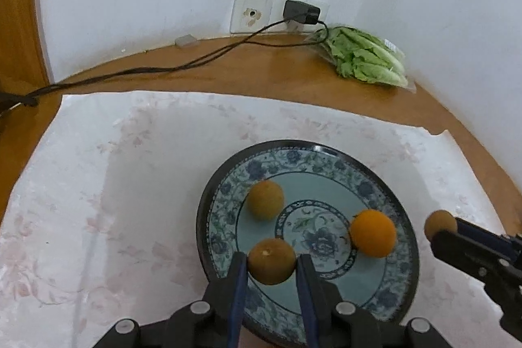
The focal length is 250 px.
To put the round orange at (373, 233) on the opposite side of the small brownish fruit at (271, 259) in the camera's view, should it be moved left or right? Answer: Left
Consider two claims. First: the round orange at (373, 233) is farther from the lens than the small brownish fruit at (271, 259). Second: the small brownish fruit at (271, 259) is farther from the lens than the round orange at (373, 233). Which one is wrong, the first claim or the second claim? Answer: The second claim
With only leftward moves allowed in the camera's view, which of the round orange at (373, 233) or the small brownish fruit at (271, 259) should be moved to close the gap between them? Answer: The round orange
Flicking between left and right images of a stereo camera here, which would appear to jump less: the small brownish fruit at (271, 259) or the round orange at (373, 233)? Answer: The round orange
